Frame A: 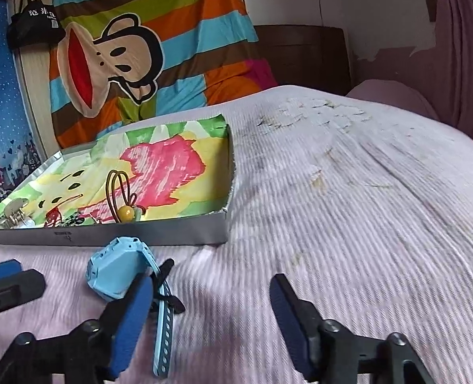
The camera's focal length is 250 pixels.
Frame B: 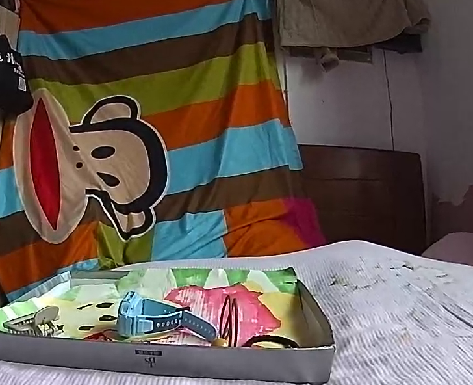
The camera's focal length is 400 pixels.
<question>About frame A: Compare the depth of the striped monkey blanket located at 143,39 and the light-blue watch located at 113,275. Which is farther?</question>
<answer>the striped monkey blanket</answer>
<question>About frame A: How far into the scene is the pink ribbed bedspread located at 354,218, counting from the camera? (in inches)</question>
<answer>6.9 inches</answer>
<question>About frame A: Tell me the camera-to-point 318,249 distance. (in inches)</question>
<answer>6.3 inches</answer>
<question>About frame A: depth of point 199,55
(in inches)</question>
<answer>48.4 inches</answer>
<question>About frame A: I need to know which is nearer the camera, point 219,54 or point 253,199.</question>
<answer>point 253,199</answer>
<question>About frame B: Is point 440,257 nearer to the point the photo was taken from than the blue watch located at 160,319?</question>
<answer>no</answer>
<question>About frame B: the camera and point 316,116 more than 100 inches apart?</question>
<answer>no</answer>
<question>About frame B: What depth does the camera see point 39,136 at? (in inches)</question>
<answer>59.9 inches</answer>
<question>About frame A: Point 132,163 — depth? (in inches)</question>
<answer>14.2 inches</answer>
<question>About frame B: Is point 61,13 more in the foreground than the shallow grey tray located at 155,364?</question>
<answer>no</answer>
